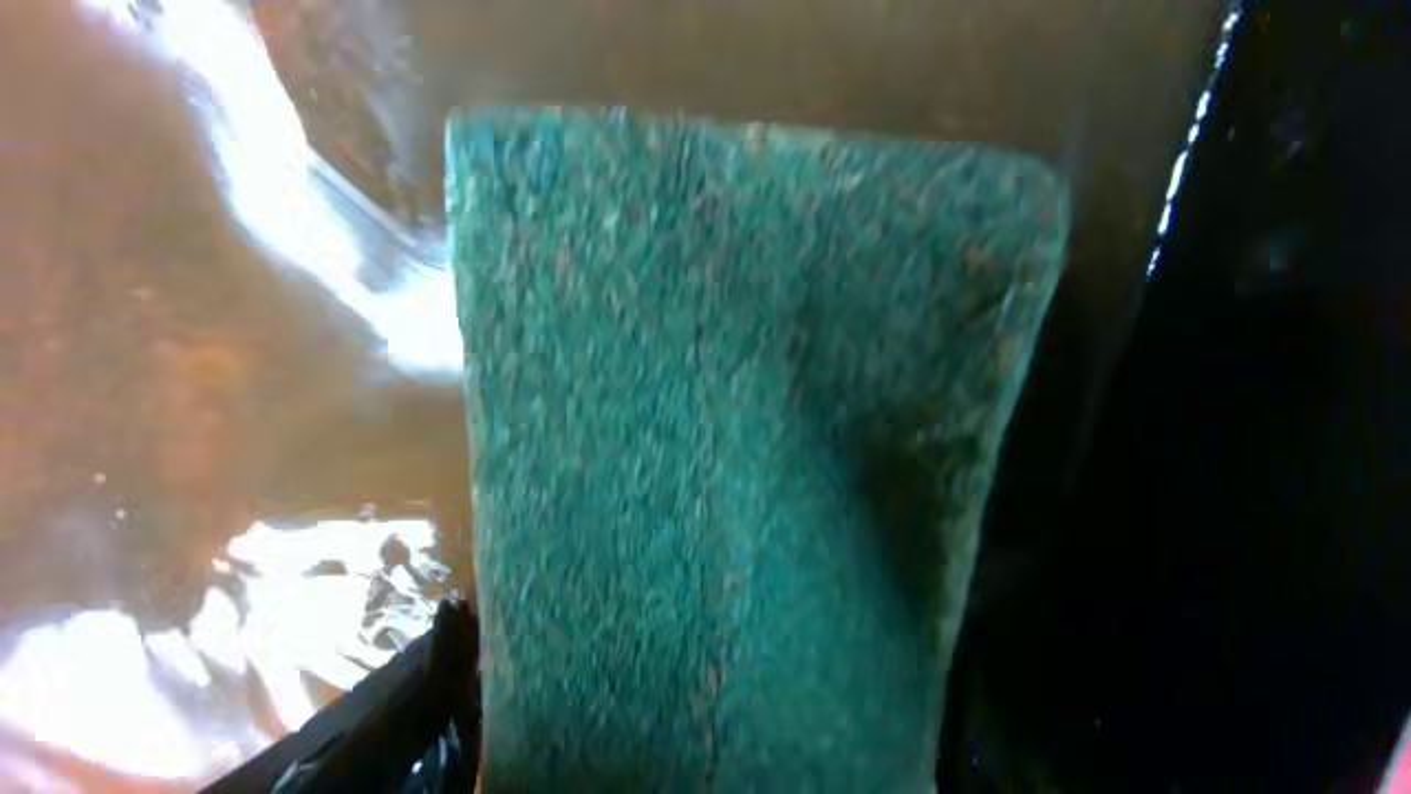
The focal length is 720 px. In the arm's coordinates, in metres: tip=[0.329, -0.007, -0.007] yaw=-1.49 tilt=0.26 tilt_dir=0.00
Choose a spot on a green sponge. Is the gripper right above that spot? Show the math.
Green sponge: at (728, 442)
Going straight down, the gripper lands at: (699, 652)
Offset right in the picture: about 0.003 m
Offset up in the picture: about 0.034 m
Picture right, in the arm's axes = (cos(yaw), sin(yaw)) = (cos(-1.49), sin(-1.49)) = (0.081, -0.997)
Picture up, in the arm's axes = (-sin(yaw), cos(yaw)) = (0.997, 0.081)
Move = offset right * picture right + offset up * picture up = 0.003 * (0.081, -0.997) + 0.034 * (0.997, 0.081) = (0.034, 0.000) m
New position = tip + move = (0.329, -0.007) + (0.034, 0.000) = (0.363, -0.007) m
Distance to move = sqrt(0.034^2 + 0.000^2) = 0.034 m
Lined up (within 0.02 m)? 0.034 >= 0.02, so no
